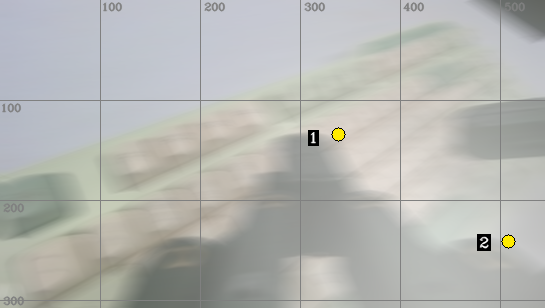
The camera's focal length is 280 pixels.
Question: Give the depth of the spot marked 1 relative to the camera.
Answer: 15.0 cm

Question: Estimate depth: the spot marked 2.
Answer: 17.5 cm

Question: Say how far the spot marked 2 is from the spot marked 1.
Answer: 13.4 cm

